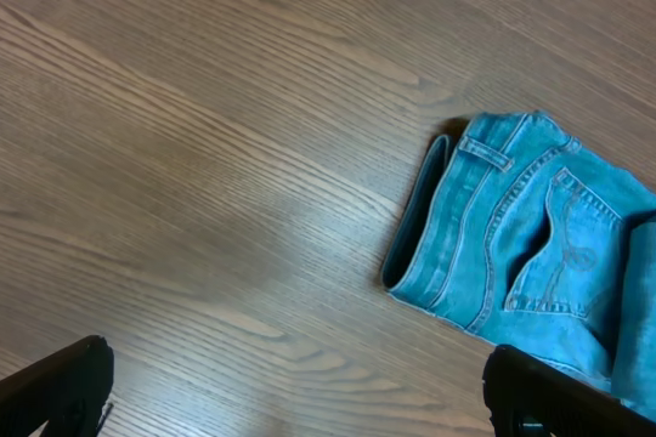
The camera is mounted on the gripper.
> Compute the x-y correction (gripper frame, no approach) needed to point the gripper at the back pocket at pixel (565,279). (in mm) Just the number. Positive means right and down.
[257, 148]
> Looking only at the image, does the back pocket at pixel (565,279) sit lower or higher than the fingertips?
higher
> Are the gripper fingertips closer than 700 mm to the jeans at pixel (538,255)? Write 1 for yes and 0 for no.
1
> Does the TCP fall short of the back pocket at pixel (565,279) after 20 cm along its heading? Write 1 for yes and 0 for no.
1
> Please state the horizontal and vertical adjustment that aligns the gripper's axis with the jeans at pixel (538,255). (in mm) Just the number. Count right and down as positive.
[224, 121]
